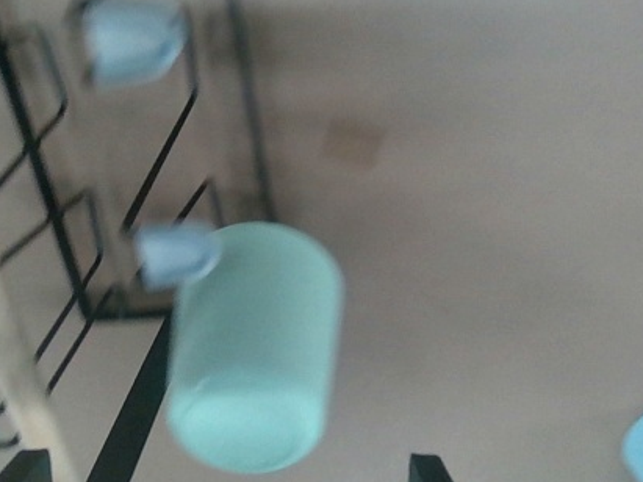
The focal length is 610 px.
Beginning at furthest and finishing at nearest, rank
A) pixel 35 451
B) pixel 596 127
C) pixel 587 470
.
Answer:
pixel 587 470
pixel 596 127
pixel 35 451

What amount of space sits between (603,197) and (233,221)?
0.20m

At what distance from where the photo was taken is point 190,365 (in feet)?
0.74

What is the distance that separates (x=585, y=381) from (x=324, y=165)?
8.62 inches

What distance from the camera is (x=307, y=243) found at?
273 millimetres

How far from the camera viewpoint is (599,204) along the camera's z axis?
34.0cm

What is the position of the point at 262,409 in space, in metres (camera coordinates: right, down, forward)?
(-0.022, 0.061, 0.218)

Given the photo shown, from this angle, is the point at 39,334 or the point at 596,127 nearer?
the point at 596,127

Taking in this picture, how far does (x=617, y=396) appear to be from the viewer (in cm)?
39.9

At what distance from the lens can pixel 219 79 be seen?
1.032ft

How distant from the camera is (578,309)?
1.216 feet

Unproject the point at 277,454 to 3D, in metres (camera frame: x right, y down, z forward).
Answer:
(-0.017, 0.080, 0.226)

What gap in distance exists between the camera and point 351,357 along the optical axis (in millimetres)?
393

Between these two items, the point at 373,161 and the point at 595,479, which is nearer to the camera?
the point at 373,161

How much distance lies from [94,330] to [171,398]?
7.34 inches

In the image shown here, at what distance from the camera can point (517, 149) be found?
32.8 cm

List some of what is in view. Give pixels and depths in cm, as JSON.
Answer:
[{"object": "mint green cup", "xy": [254, 346], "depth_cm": 22.3}]

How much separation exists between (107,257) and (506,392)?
0.27 metres
